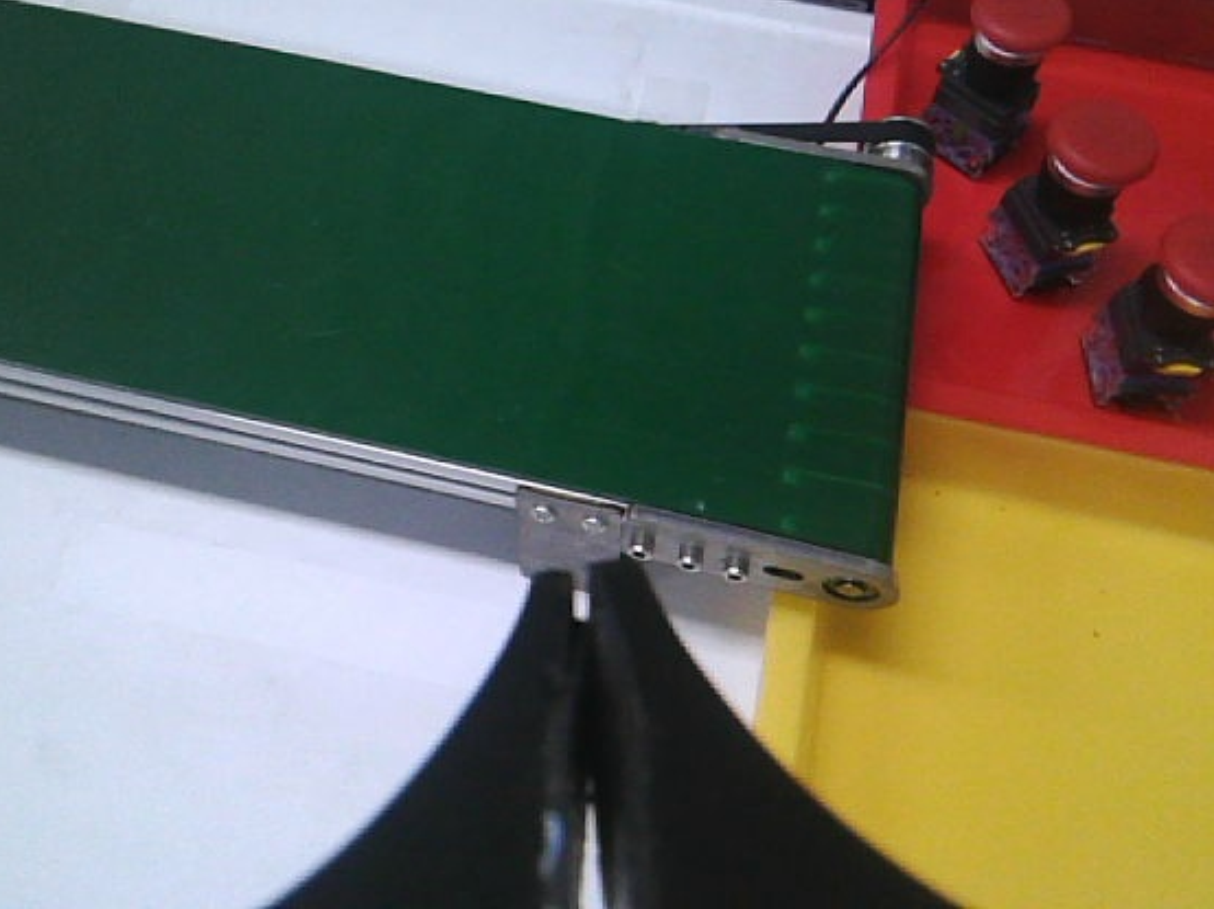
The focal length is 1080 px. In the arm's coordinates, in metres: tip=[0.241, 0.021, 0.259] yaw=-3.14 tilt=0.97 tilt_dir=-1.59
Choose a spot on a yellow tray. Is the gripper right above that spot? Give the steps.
Yellow tray: pixel (1055, 728)
Going straight down, the gripper lands: below the picture
Offset right in the picture ≈ 0.153 m
Offset up in the picture ≈ 0.060 m
Picture right, in the arm's axes = (cos(yaw), sin(yaw)) = (cos(-3.14), sin(-3.14)) = (-1.000, -0.002)
Picture up, in the arm's axes = (-sin(yaw), cos(yaw)) = (0.002, -1.000)
Move = offset right × picture right + offset up × picture up = 0.153 × (-1.000, -0.002) + 0.060 × (0.002, -1.000) = (-0.153, -0.060) m
Goal = tip + move = (0.241, 0.021) + (-0.153, -0.060) = (0.088, -0.039) m
Length of the move = √((-0.153)² + (-0.060)²) = 0.164 m
Lined up (within 0.02 m)? 0.164 ≥ 0.02, so no
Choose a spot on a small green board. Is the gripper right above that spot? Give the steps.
Small green board: pixel (651, 316)
Going straight down, the gripper lands: below the picture
Offset right in the picture ≈ 0.024 m
Offset up in the picture ≈ 0.170 m
Picture right, in the arm's axes = (cos(yaw), sin(yaw)) = (cos(-3.14), sin(-3.14)) = (-1.000, -0.002)
Picture up, in the arm's axes = (-sin(yaw), cos(yaw)) = (0.002, -1.000)
Move = offset right × picture right + offset up × picture up = 0.024 × (-1.000, -0.002) + 0.170 × (0.002, -1.000) = (-0.024, -0.170) m
Goal = tip + move = (0.241, 0.021) + (-0.024, -0.170) = (0.217, -0.149) m
Length of the move = √((-0.024)² + (-0.170)²) = 0.172 m
Lined up (within 0.02 m)? 0.172 ≥ 0.02, so no
